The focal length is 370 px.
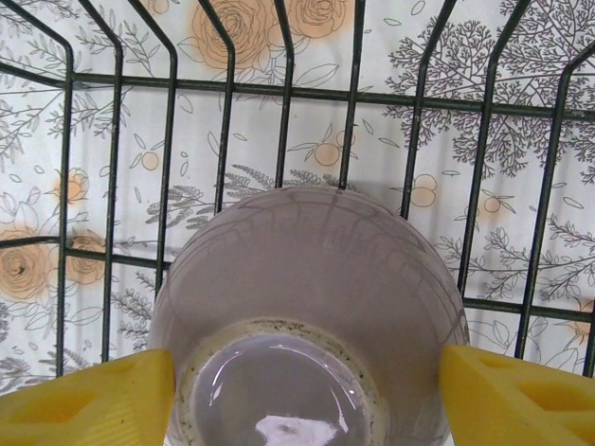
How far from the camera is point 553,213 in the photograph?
0.159 meters

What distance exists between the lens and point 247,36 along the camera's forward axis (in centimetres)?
17.6

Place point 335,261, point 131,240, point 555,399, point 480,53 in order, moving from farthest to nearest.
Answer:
1. point 131,240
2. point 480,53
3. point 335,261
4. point 555,399

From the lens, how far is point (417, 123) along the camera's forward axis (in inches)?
6.13

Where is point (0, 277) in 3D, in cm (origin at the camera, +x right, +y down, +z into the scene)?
(-16.7, 3.1, 20.7)

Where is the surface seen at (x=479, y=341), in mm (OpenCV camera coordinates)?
(84, 55, 168)

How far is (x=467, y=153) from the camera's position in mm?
163

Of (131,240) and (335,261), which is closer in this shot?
(335,261)

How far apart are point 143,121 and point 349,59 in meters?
0.106

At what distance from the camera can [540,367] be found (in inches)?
2.98

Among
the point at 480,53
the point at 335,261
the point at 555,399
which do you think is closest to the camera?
the point at 555,399

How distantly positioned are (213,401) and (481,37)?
0.175 metres

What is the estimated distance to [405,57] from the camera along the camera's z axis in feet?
0.541

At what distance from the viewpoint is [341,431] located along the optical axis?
0.284 feet

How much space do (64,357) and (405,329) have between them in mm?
197

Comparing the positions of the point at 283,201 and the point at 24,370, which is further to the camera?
the point at 24,370

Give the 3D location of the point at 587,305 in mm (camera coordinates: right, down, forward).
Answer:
(128, 36, 159)

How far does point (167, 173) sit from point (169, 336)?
0.103 metres

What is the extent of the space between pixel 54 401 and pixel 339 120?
0.146 meters

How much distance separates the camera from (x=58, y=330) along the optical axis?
0.186 metres

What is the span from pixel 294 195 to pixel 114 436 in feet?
0.255

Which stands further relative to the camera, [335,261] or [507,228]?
[507,228]

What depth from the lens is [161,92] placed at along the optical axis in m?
0.185
